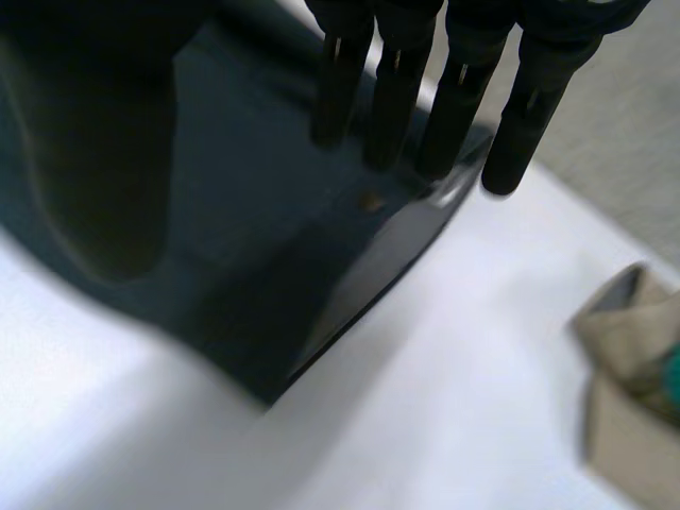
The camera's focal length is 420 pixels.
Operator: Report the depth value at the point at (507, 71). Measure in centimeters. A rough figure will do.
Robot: 59 centimeters
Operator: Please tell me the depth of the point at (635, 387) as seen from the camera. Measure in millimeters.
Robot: 284 millimeters
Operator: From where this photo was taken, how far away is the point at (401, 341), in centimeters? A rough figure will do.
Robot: 26 centimeters
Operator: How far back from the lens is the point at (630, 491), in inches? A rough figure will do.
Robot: 10 inches
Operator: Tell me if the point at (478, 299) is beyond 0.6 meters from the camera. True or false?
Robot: false
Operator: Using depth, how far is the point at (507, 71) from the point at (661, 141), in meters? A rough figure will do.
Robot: 0.21 meters
